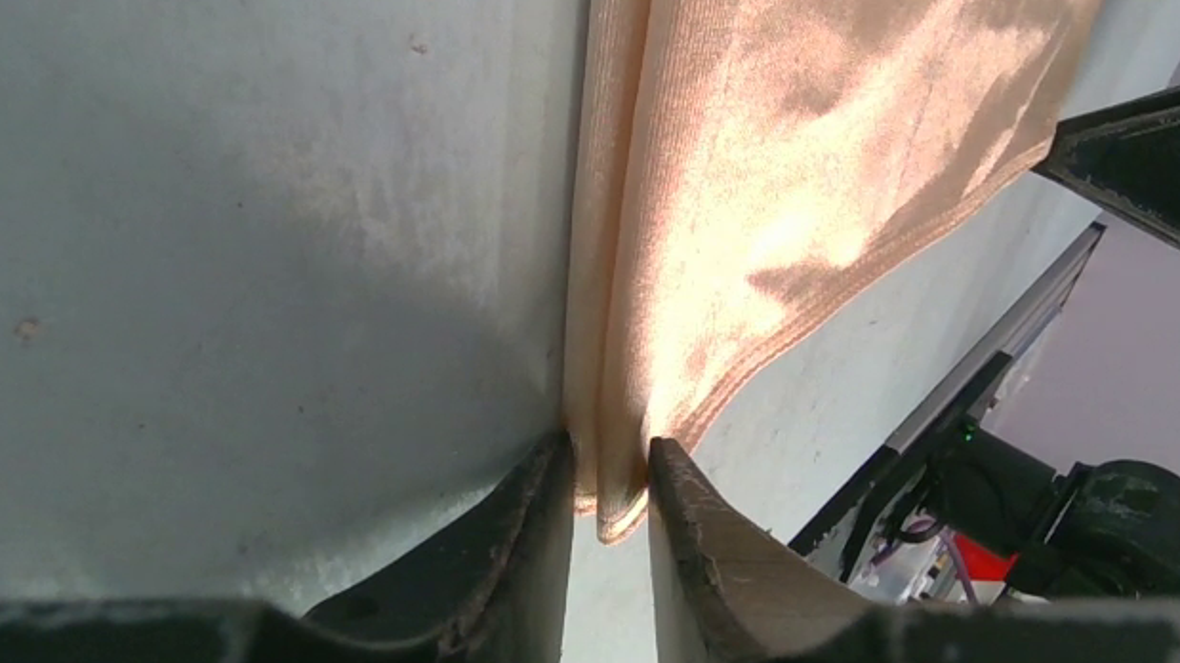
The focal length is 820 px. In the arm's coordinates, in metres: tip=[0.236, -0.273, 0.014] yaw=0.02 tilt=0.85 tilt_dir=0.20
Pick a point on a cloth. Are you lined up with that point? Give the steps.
Cloth: pixel (835, 42)
Spot straight below the gripper: (591, 449)
Gap right in the image ≈ 0.070 m
Gap up in the image ≈ 0.054 m
Image right, in the arm's axes = (cos(yaw), sin(yaw)) = (cos(0.02), sin(0.02)) = (1.000, 0.020)
Image up, in the arm's axes = (-sin(yaw), cos(yaw)) = (-0.020, 1.000)
Move = gap right · image right + gap up · image up = 0.070 · (1.000, 0.020) + 0.054 · (-0.020, 1.000) = (0.069, 0.055) m
Target = tip + move = (0.236, -0.273) + (0.069, 0.055) = (0.305, -0.218) m
Length of the move = √(0.069² + 0.055²) = 0.088 m
Lined up (within 0.02 m)? 0.088 ≥ 0.02, so no
